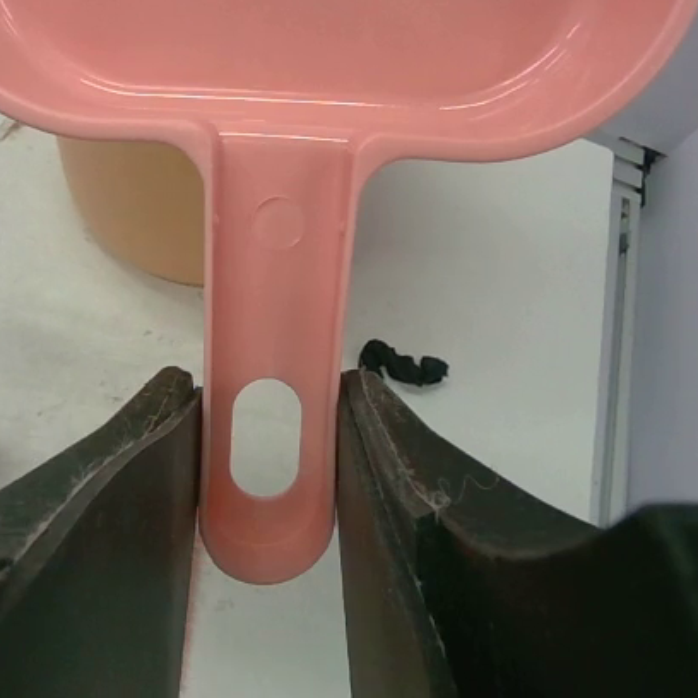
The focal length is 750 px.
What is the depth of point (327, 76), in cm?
15.0
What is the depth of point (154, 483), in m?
0.084
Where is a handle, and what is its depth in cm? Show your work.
Location: (278, 177)
Endpoints: (277, 582), (279, 136)
Size in pixels = √((279 - 277)² + (582 - 136)²) = 446 px
Real size ≈ 8.0 cm
Depth = focal length · real size / size in pixels = 750 · 8.0 / 446 = 13.5 cm
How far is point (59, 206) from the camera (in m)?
0.559
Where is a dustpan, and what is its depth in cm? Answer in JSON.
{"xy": [308, 26], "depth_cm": 14.7}
